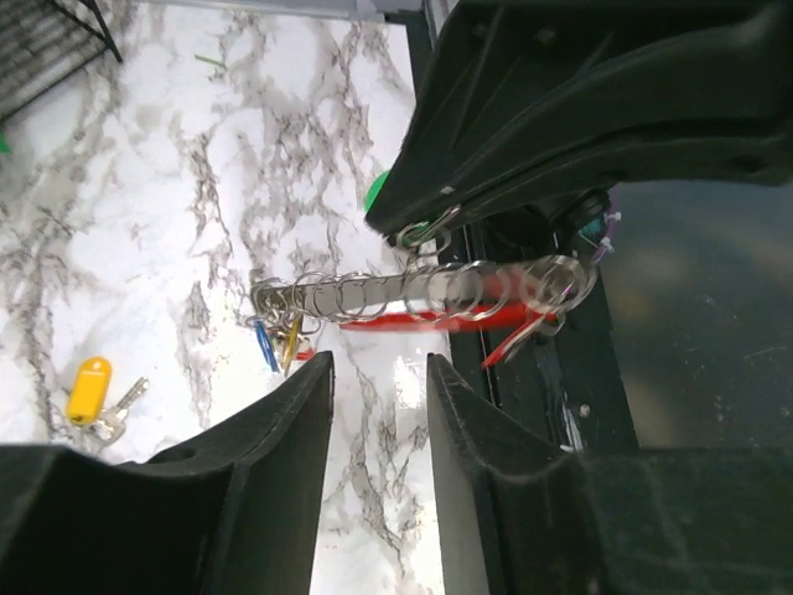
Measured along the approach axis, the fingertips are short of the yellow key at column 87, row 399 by 87 millimetres.
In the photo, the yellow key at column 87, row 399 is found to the left of the gripper.
